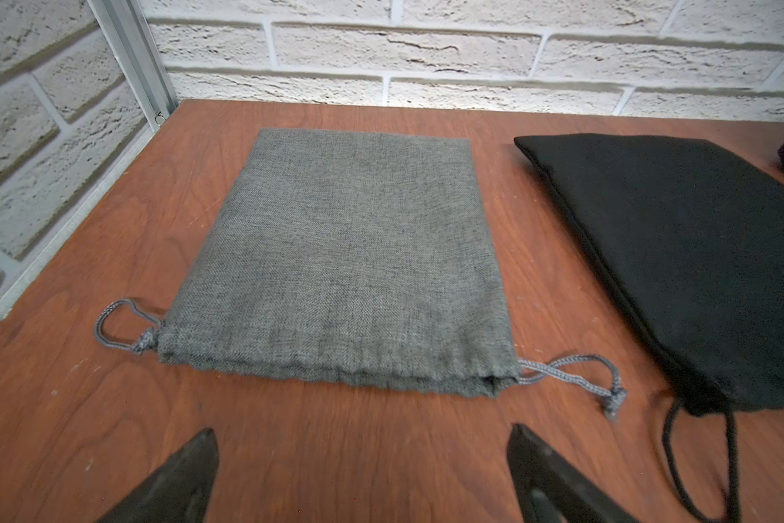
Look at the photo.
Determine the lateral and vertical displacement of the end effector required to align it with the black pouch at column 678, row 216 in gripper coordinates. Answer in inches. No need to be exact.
9 inches right, 1 inch up
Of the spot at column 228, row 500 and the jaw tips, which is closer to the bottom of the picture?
the spot at column 228, row 500
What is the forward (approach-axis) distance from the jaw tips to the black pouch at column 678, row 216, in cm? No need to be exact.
about 14 centimetres
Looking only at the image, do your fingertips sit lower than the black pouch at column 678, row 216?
yes
